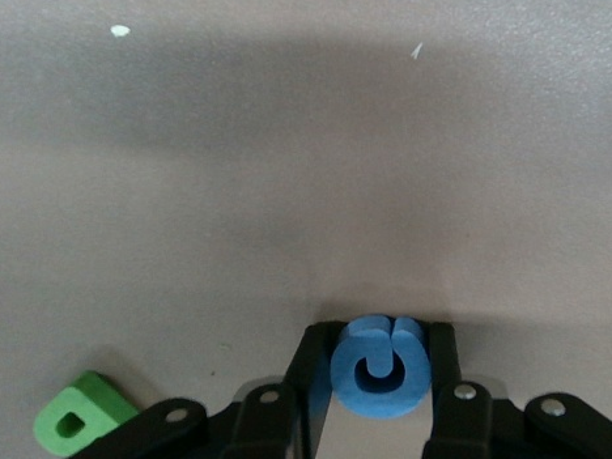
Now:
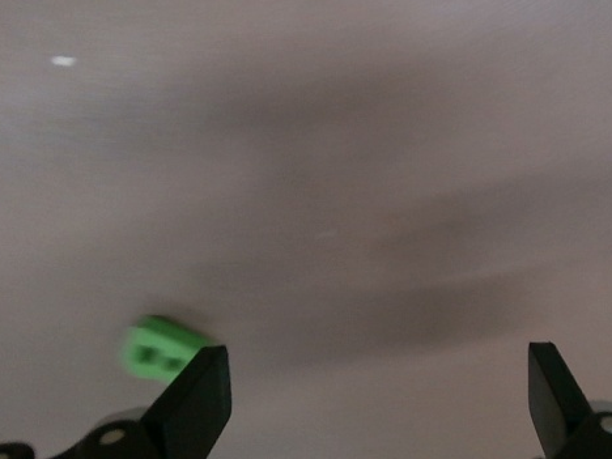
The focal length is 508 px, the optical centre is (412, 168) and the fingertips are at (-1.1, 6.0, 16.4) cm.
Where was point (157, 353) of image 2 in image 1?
[84, 425]
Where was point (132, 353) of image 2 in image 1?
[59, 422]
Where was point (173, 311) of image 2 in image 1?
[115, 371]
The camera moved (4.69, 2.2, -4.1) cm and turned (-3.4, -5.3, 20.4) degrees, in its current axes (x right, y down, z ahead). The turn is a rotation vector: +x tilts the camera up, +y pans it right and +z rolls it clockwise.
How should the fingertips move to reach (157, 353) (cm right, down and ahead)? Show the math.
In image 1: (84, 425)
Lens distortion: small
With the camera's turn undone = (84, 425) rotated by (3.4, 5.3, -20.4) degrees = (250, 460)
Disparity in y = 460 − 353 = 107 px
Pixels from centre = 460 − 168 = 292 px
Depth = (focal length × move down − pixels from centre × move ahead) ÷ disparity = (508 × 2.2 − 292 × (-4.1)) ÷ 107 = (1117.6 − (-1197.2)) ÷ 107 = 2314.8 ÷ 107 = 21.6 cm
Right of the camera = (x − centre x) × depth ÷ focal length = (157 − 412) × 21.6 ÷ 508 = -10.8 cm
Down from the camera = (y − centre y) × depth ÷ focal length = (353 − 168) × 21.6 ÷ 508 = 7.9 cm
Offset = (right, down, depth) − fingertips = (-10.8, 7.9, 21.6) − (-1.1, 6.0, 16.4) = (-9.7, 1.9, 5.2) cm
Between the fingers? no
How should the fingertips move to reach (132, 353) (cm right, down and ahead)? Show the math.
In image 1: (59, 422)
Lens distortion: small
With the camera's turn undone = (59, 422) rotated by (3.4, 5.3, -20.4) degrees = (228, 465)
Disparity in y = 465 − 353 = 112 px
Pixels from centre = 465 − 168 = 297 px
Depth = (focal length × move down − pixels from centre × move ahead) ÷ disparity = (508 × 2.2 − 297 × (-4.1)) ÷ 112 = (1117.6 − (-1217.7)) ÷ 112 = 2335.3 ÷ 112 = 20.9 cm
Right of the camera ≈ -11.7 cm
Down from the camera ≈ 7.7 cm
Offset = (right, down, depth) − fingertips = (-11.7, 7.7, 20.9) − (-1.1, 6.0, 16.4) = (-10.6, 1.7, 4.5) cm
Between the fingers? no
